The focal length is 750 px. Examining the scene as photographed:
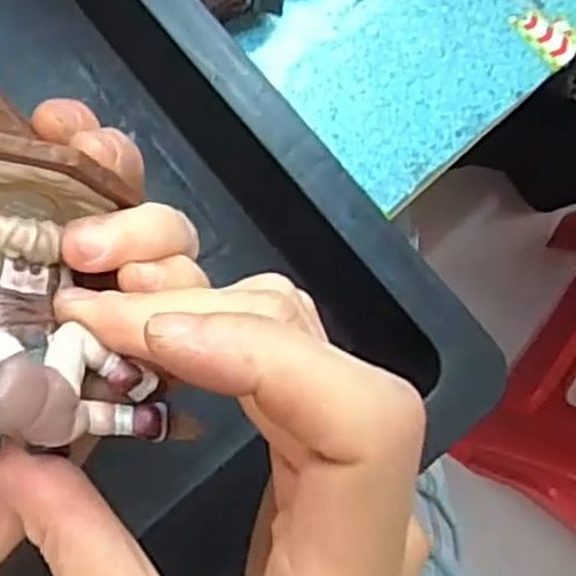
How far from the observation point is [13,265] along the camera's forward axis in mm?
160

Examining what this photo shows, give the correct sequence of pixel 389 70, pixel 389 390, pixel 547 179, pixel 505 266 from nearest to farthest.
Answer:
1. pixel 389 390
2. pixel 389 70
3. pixel 547 179
4. pixel 505 266

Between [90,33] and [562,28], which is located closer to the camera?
[90,33]

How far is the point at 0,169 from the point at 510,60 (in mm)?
287

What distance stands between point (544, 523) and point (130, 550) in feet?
3.37

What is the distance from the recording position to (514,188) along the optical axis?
1084 millimetres

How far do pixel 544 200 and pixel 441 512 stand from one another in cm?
59.5

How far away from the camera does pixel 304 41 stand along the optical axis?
0.35m

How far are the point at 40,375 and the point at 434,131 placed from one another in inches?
10.35

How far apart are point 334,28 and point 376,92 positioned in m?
0.04

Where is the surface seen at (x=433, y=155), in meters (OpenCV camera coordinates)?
(0.067, -0.064, 0.363)

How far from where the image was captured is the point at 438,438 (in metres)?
0.26

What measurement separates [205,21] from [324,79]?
10.9cm

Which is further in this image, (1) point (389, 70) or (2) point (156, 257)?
(1) point (389, 70)

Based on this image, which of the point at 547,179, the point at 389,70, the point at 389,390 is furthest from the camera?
the point at 547,179

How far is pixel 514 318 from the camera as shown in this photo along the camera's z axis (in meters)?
1.10

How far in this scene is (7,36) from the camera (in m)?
0.32

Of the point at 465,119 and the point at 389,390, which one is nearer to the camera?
the point at 389,390

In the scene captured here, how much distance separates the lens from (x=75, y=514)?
0.16 metres

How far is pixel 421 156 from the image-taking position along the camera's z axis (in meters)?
0.36

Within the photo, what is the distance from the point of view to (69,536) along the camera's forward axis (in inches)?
6.38

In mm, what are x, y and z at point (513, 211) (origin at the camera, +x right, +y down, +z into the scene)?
(308, -113, 1111)

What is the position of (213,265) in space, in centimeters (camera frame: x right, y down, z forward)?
(-3.4, -1.1, 34.3)
